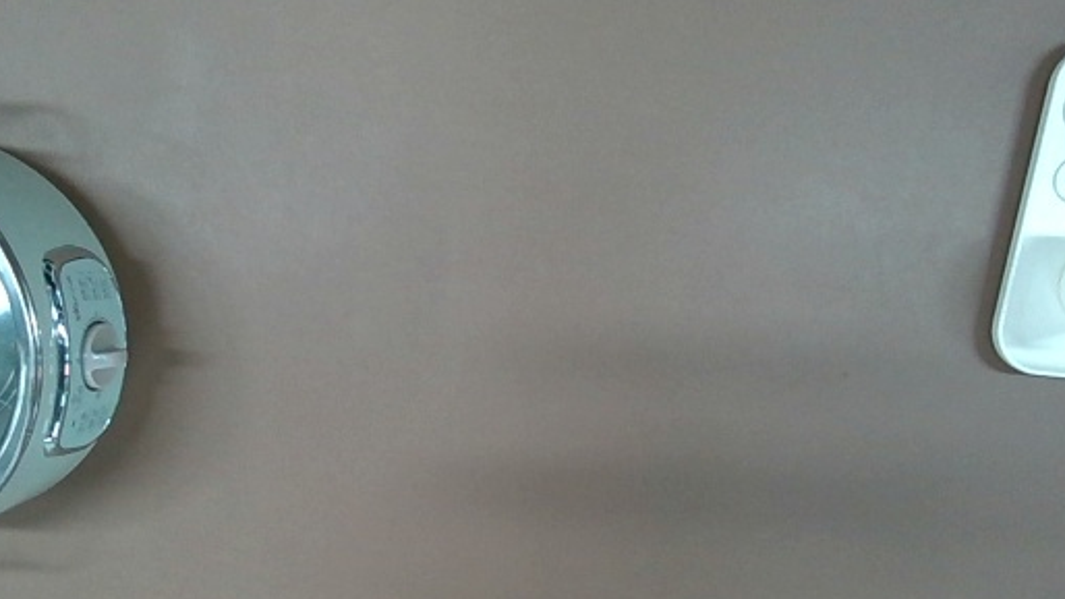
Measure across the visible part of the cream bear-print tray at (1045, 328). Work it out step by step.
Real span ≈ 18.2 cm
Edges: (1045, 100), (1045, 374)
Span in pixels = 374 - 100 = 274 px
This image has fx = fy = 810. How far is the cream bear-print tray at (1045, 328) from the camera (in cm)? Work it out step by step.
Depth = focal length * real span / span in pixels = 810 * 18.2 / 274 = 53.8 cm
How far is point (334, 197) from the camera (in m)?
0.540
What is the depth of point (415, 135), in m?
0.533
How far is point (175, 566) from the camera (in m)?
0.585
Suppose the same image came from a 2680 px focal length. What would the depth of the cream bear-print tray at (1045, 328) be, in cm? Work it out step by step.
Depth = focal length * real span / span in pixels = 2680 * 18.2 / 274 = 178.0 cm
